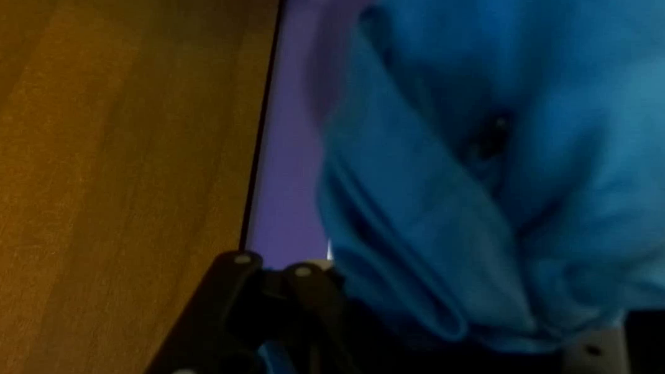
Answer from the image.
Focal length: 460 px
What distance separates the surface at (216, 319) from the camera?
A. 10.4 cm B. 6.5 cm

A

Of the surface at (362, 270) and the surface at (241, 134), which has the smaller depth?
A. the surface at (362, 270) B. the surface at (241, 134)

A

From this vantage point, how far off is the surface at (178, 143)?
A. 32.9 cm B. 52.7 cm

B

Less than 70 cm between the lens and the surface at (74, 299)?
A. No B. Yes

B

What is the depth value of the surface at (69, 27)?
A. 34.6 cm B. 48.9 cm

B

